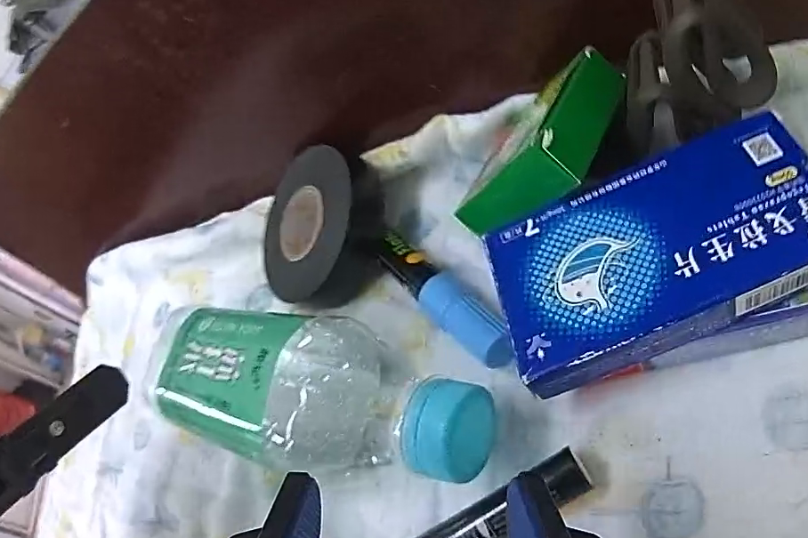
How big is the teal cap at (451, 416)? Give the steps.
True span ≈ 2.8 cm
Edges: (436, 479), (460, 381)
Span in pixels = √((460 - 436)² + (479 - 381)²) = 101 px
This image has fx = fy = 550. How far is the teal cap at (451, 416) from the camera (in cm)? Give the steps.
Depth = focal length × true span / span in pixels = 550 × 2.8 / 101 = 15.2 cm
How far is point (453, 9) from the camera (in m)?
0.173
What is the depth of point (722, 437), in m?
0.141
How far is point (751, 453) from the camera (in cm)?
13.4
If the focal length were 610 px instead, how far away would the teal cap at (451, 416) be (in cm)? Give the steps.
Depth = focal length × true span / span in pixels = 610 × 2.8 / 101 = 16.9 cm
